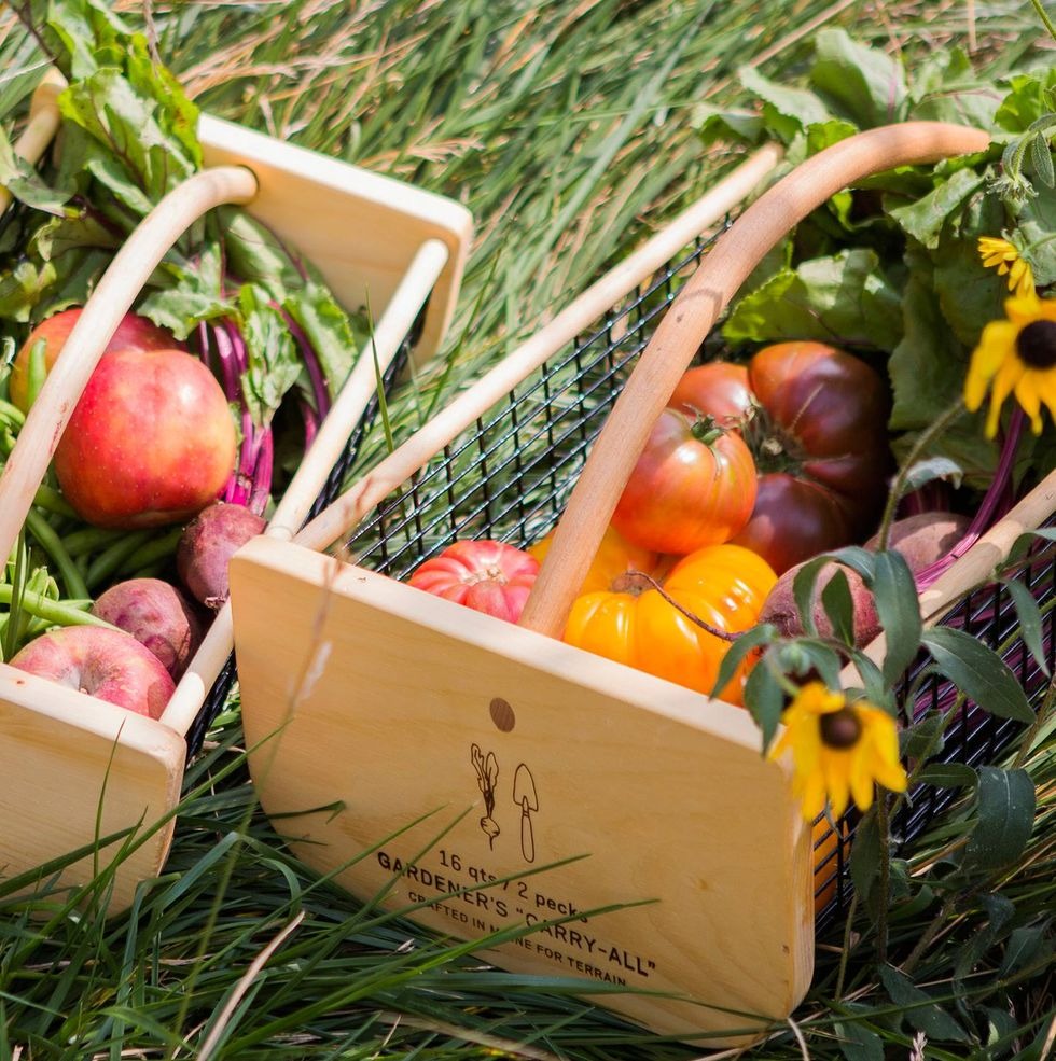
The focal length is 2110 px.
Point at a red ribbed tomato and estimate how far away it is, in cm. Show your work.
Position in the image: (802, 443)
Opposite edges: (767, 346), (841, 544)
Apparent size = sqrt((841 - 767)^2 + (544 - 346)^2) = 211 px
Real size ≈ 9.9 cm
Distance = focal length * real size / apparent size = 2110 * 9.9 / 211 = 99.0 cm
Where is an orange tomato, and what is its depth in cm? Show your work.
Position in the image: (668, 626)
Opposite edges: (569, 643), (776, 581)
Apparent size = sqrt((776 - 569)^2 + (643 - 581)^2) = 216 px
Real size ≈ 8.9 cm
Distance = focal length * real size / apparent size = 2110 * 8.9 / 216 = 86.9 cm
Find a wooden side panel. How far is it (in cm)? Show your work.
Position in the image: (524, 793)
Opposite edges: (235, 625), (808, 957)
Apparent size = sqrt((808 - 235)^2 + (957 - 625)^2) = 662 px
Real size ≈ 24.6 cm
Distance = focal length * real size / apparent size = 2110 * 24.6 / 662 = 78.4 cm
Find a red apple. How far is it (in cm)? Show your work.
Position in the image: (146, 441)
Opposite edges: (87, 520), (204, 365)
Apparent size = sqrt((204 - 87)^2 + (520 - 365)^2) = 194 px
Real size ≈ 9.0 cm
Distance = focal length * real size / apparent size = 2110 * 9.0 / 194 = 97.9 cm
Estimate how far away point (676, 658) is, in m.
0.85
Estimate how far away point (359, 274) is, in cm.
109.4
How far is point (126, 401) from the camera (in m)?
0.97
